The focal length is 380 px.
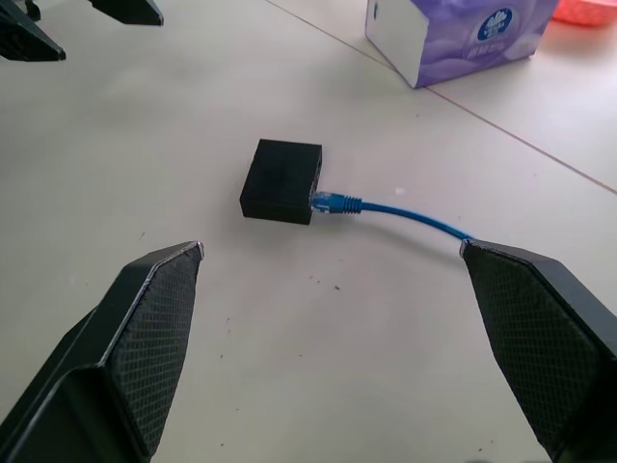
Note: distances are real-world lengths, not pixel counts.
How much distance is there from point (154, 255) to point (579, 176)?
11.72 inches

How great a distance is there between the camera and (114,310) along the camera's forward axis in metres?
0.06

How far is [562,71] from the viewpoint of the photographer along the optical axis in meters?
0.34

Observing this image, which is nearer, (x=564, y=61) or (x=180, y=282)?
(x=180, y=282)

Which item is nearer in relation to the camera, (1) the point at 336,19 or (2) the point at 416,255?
(2) the point at 416,255

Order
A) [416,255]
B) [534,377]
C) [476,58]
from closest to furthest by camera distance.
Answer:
[534,377], [416,255], [476,58]

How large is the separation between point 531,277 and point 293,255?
177 millimetres

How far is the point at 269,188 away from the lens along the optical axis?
250mm

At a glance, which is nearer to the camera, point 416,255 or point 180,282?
point 180,282

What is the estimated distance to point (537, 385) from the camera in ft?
0.23

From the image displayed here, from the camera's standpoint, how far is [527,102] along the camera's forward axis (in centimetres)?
31.5

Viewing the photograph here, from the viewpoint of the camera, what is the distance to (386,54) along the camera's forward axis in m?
0.35

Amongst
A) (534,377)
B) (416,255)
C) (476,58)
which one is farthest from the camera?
(476,58)

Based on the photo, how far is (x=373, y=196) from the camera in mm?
263

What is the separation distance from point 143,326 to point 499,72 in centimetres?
37.8

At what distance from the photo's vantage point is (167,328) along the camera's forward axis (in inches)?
2.95

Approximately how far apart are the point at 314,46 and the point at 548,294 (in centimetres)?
37.2

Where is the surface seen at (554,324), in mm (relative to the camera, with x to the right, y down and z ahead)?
(44, 16, 65)

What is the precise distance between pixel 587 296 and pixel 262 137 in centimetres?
26.6

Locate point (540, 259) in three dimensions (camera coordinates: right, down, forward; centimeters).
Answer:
(4.7, 0.6, 7.5)

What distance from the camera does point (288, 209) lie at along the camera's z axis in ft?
0.80

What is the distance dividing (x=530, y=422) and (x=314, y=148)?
0.715ft

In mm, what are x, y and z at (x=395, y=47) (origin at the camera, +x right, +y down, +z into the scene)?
(81, -162, 333)
